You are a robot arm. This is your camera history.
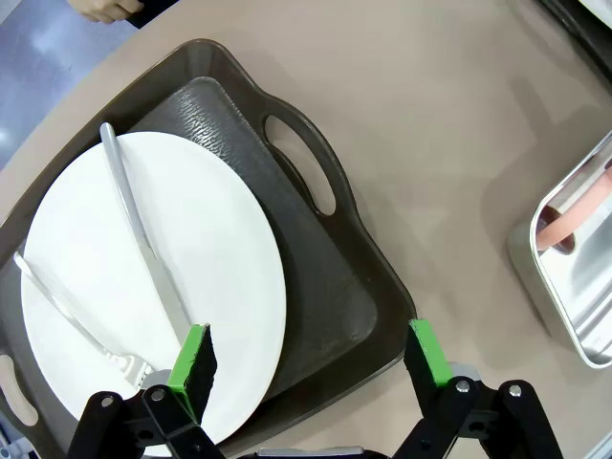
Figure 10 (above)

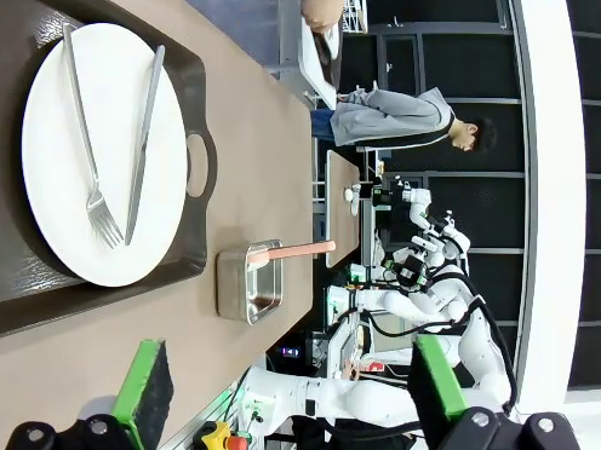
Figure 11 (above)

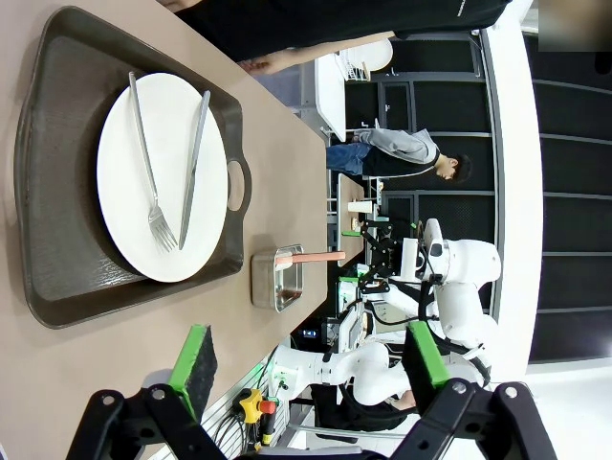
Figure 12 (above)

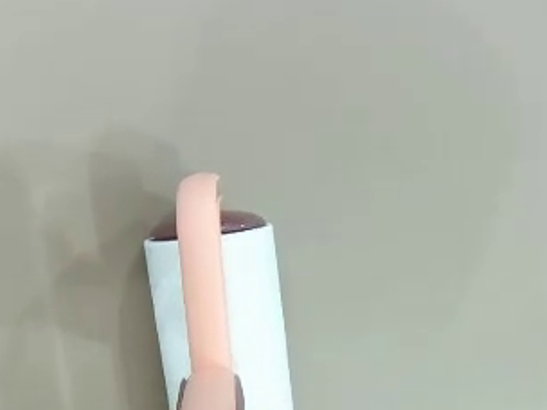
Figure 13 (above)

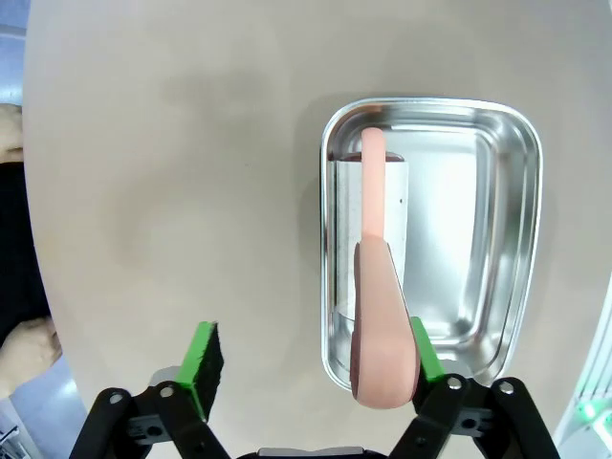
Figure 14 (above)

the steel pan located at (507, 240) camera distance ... 8.0 in
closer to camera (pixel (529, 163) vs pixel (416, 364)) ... pixel (416, 364)
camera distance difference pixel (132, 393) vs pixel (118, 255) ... 1.9 in
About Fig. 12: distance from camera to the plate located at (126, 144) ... 12.8 in
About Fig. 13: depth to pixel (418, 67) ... 13.8 in
